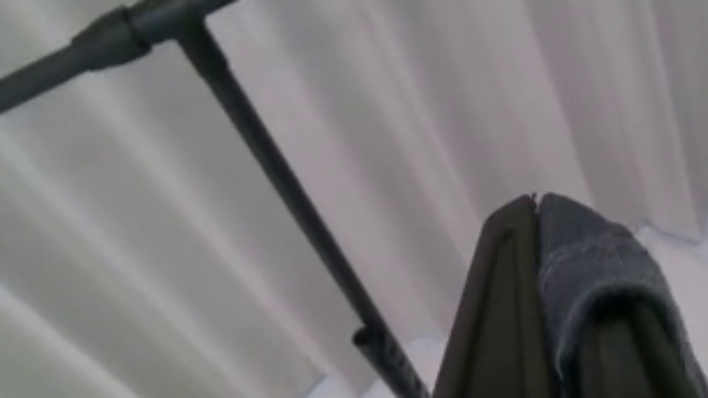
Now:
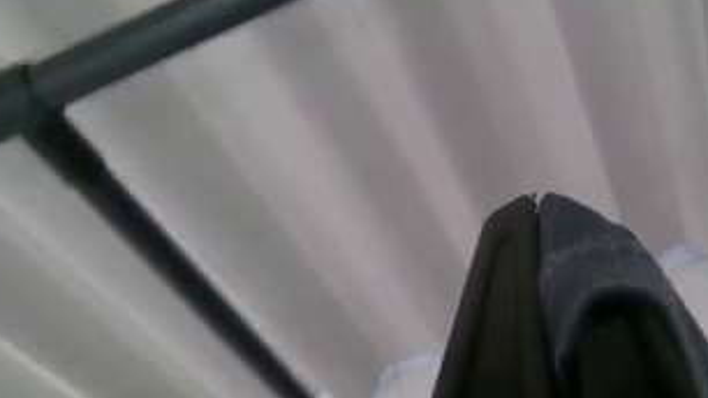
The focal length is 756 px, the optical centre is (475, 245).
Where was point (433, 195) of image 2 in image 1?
[427, 180]
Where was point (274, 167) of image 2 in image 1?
[288, 157]
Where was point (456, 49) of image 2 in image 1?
[445, 46]
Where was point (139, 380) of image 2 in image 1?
[161, 368]
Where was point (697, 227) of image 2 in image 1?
[660, 206]
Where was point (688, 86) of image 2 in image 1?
[644, 74]
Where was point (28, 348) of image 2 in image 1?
[64, 333]
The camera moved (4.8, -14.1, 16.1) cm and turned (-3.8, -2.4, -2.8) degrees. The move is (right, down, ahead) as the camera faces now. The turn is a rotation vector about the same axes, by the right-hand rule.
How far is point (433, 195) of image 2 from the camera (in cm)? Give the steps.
Same point in image 1: (427, 180)
Lens distortion: small
With the camera's turn undone = (427, 180) rotated by (3.8, 2.4, 2.8) degrees = (463, 128)
Shift in y = 128 - 195 = -67 px
Pixels from centre = 128 - 245 = -117 px
Depth = (focal length · move down - pixels from centre · move ahead) / shift = (756 · (-14.1) - (-117) · 16.1) / (-67) = (-10659.6 - (-1883.7)) / (-67) = -8775.9 / (-67) = 131.0 cm
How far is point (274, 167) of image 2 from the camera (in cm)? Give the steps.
Same point in image 1: (288, 157)
Lens distortion: small
With the camera's turn undone = (288, 157) rotated by (3.8, 2.4, 2.8) degrees = (325, 98)
Shift in y = 98 - 167 = -69 px
Pixels from centre = 98 - 245 = -147 px
Depth = (focal length · move down - pixels from centre · move ahead) / shift = (756 · (-14.1) - (-147) · 16.1) / (-69) = (-10659.6 - (-2366.7)) / (-69) = -8292.9 / (-69) = 120.2 cm
